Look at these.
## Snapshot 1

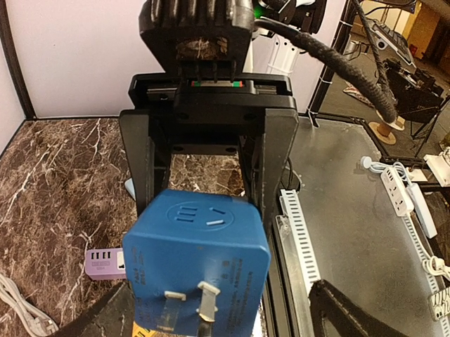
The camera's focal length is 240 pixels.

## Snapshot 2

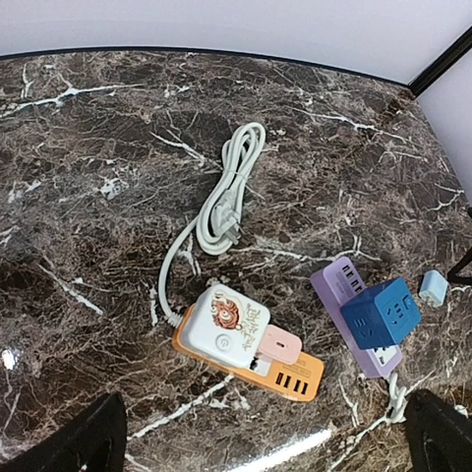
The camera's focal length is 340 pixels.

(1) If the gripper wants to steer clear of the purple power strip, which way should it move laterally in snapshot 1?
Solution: Right
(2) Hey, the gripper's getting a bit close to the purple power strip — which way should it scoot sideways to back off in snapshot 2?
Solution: Left
